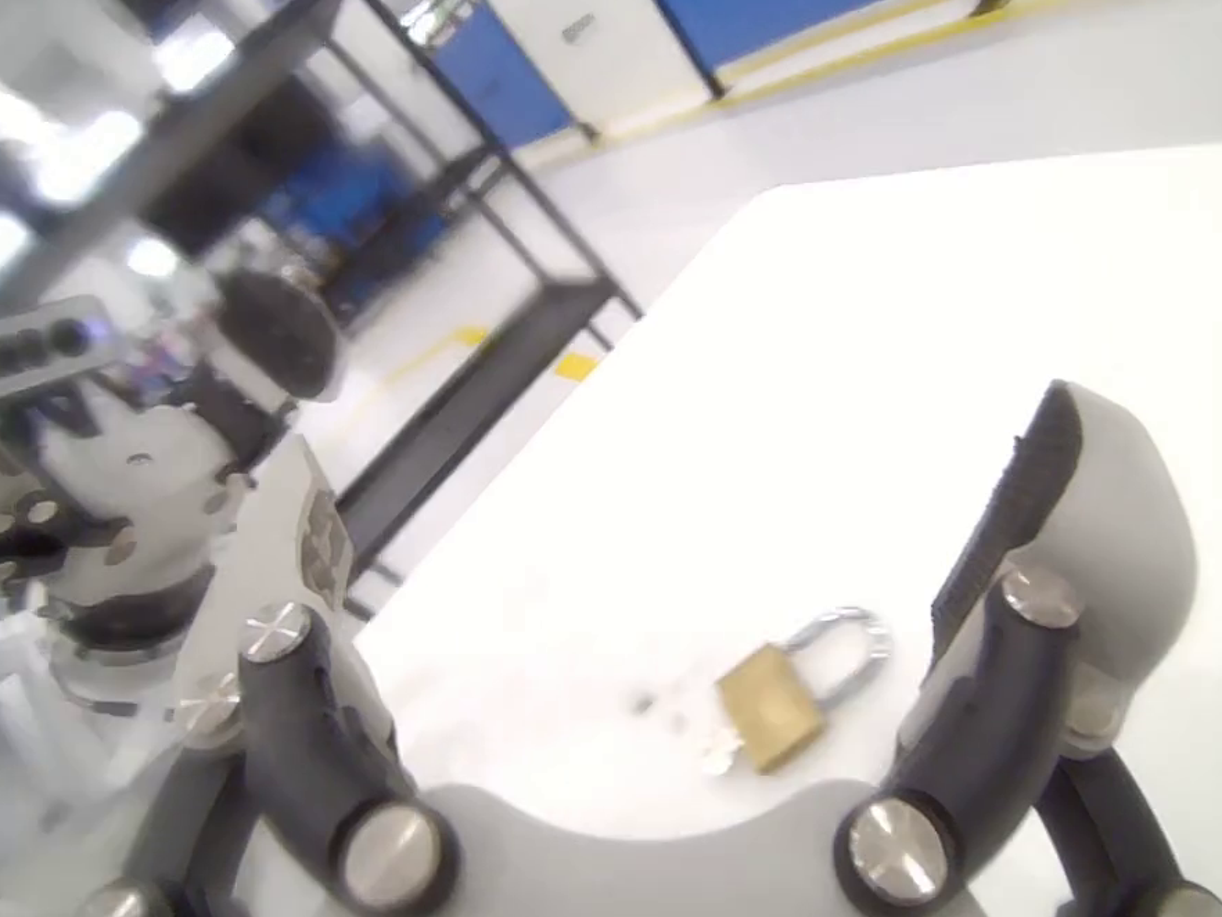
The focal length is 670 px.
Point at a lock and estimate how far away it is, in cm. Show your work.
Position in the image: (775, 714)
Endpoints: (759, 647), (822, 728)
Span in the image = √((822 - 759)² + (728 - 647)²) = 103 px
Real span ≈ 4.4 cm
Distance from the camera = focal length · real span / span in the image = 670 · 4.4 / 103 = 28.6 cm
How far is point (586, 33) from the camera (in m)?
3.08
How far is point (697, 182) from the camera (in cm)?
257.1
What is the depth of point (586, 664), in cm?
36.8
